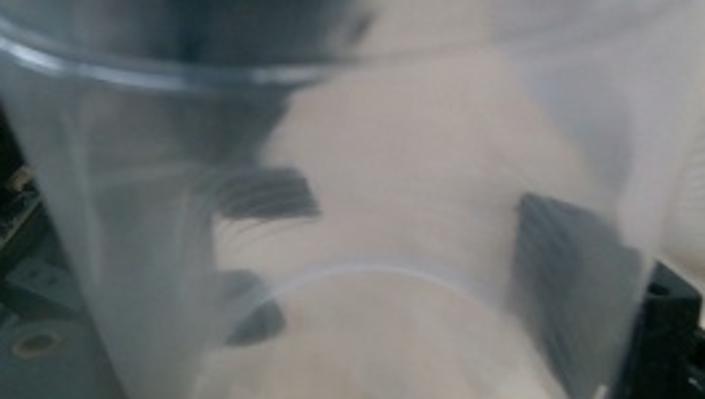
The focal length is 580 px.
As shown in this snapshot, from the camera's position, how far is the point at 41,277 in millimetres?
169

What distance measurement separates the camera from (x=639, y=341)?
0.08m

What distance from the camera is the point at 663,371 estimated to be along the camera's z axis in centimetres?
7.7

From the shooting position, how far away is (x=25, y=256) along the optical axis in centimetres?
17.9

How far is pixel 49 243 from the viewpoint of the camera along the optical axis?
7.34 inches

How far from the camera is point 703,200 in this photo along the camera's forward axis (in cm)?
17.5

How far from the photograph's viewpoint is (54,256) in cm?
18.3
